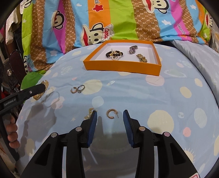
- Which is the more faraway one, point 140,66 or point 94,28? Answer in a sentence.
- When point 140,66 and point 94,28 are compared by camera distance, the farther is point 94,28.
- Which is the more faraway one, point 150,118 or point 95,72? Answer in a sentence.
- When point 150,118 and point 95,72 are compared by camera distance, the farther is point 95,72.
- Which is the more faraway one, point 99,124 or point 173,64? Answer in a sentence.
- When point 99,124 and point 173,64 are compared by camera distance, the farther is point 173,64.
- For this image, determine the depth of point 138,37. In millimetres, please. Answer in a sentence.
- Point 138,37 sits 372 mm from the camera.
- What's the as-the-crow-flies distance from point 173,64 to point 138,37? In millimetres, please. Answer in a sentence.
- Measured point to point, point 173,64 and point 138,37 are 270 mm apart.
